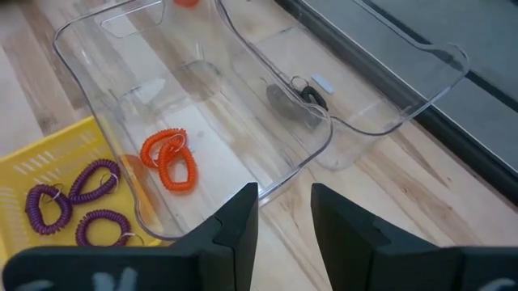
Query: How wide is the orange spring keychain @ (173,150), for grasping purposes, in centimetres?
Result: 4.2 centimetres
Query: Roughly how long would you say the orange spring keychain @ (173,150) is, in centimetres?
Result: 6.2 centimetres
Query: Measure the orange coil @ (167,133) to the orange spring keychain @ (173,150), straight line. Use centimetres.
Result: 2.4 centimetres
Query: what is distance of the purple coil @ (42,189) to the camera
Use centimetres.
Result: 27.0 centimetres
